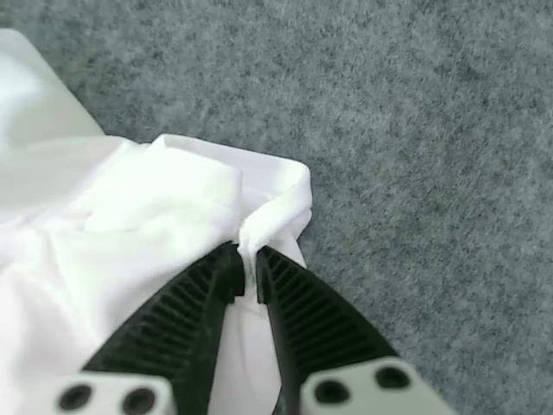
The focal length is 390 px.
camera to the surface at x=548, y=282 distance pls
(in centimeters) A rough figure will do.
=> Measured from the camera, the surface at x=548, y=282 is 17 cm away.
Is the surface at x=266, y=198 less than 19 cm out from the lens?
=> Yep
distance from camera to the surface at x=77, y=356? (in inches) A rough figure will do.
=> The distance from the camera to the surface at x=77, y=356 is 5 in.
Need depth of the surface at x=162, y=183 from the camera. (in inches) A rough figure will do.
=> The camera is separated from the surface at x=162, y=183 by 5 in.
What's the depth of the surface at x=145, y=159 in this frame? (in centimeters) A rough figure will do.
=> The camera is separated from the surface at x=145, y=159 by 13 cm.
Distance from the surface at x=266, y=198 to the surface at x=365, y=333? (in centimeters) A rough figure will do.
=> In the real scene, the surface at x=365, y=333 and the surface at x=266, y=198 are separated by 6 cm, point to point.
